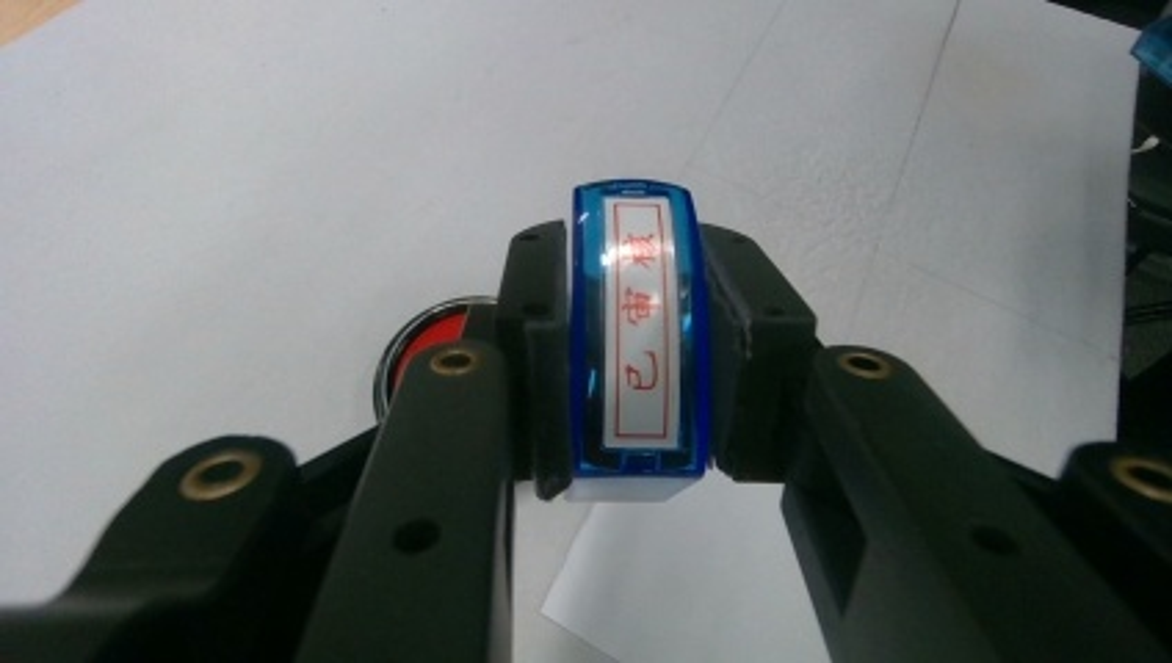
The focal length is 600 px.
Looking at the picture, what's the actual width of the white label? Roughly is fine.
=> ~1 cm
What's the overall length of the white label? Roughly is fine.
=> ~4 cm
Find the distance between the white label and the camera. Roughly is fine.
=> ~10 cm
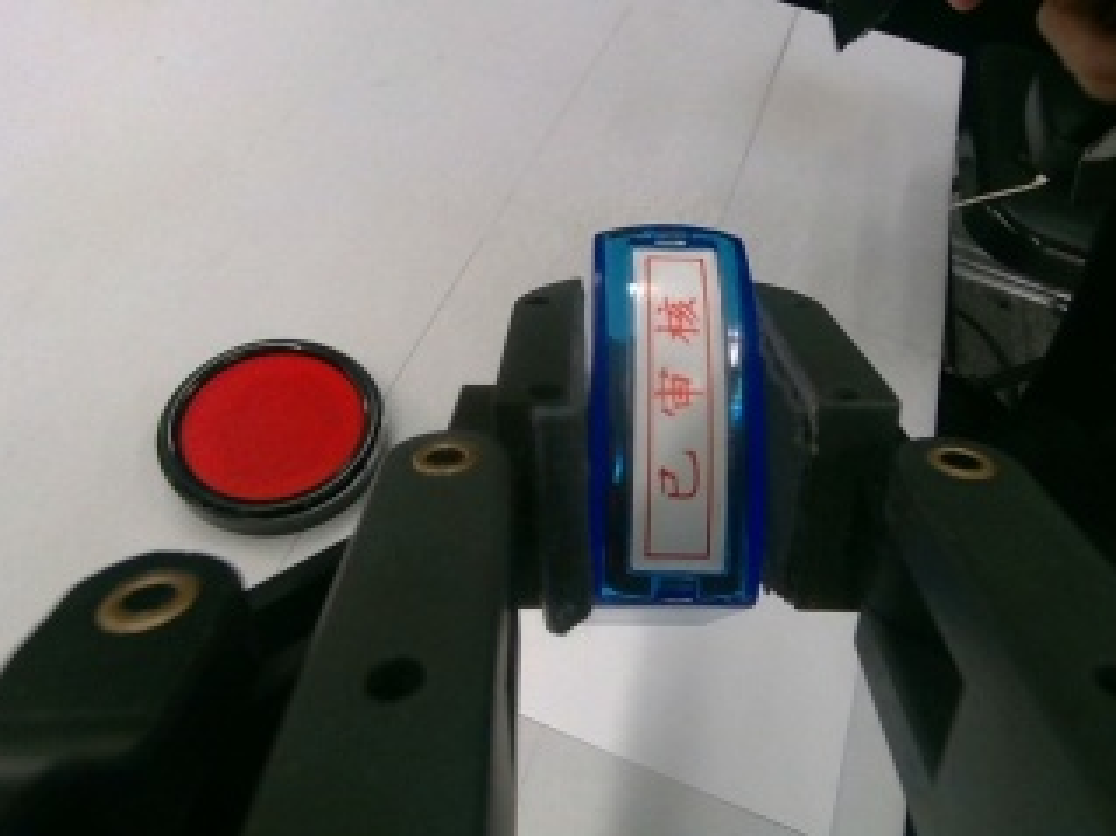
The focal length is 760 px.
Find the distance between the white label and the camera. Roughly is fine.
=> ~10 cm
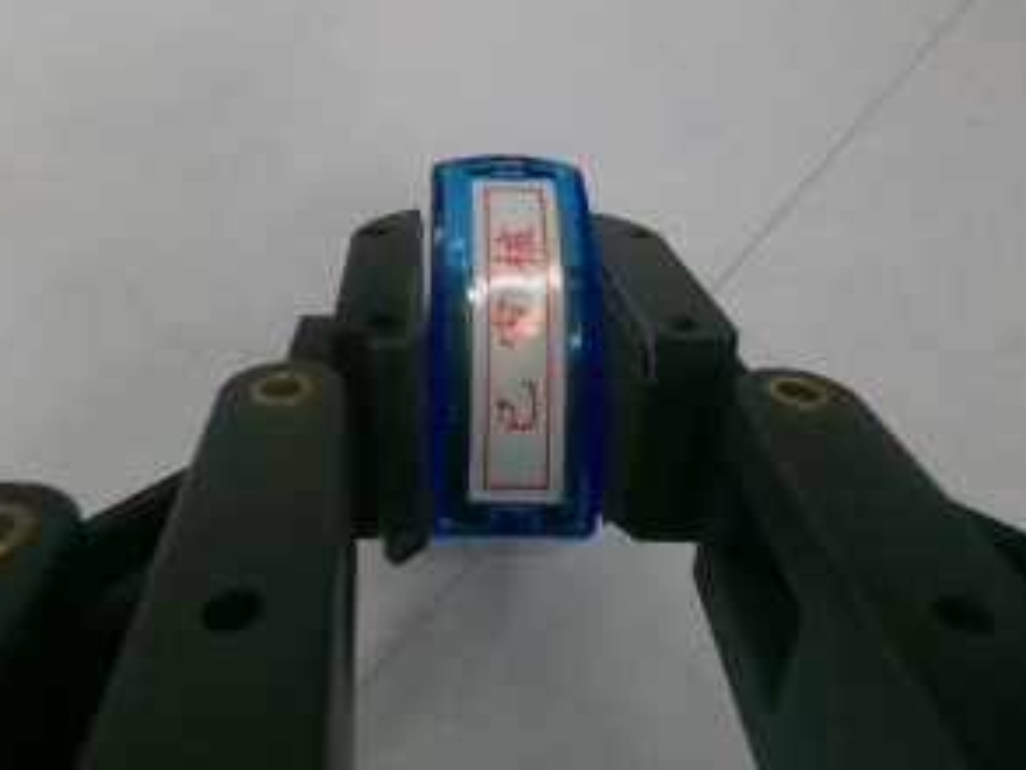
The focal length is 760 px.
Find the distance between the white label and the camera. Roughly is fine.
=> ~10 cm
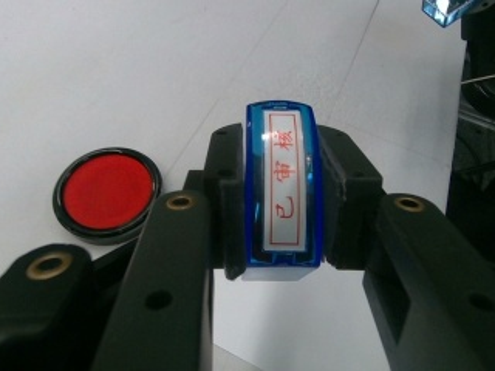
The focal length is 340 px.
Find the distance between the white label and the camera. Roughly is fine.
=> ~10 cm
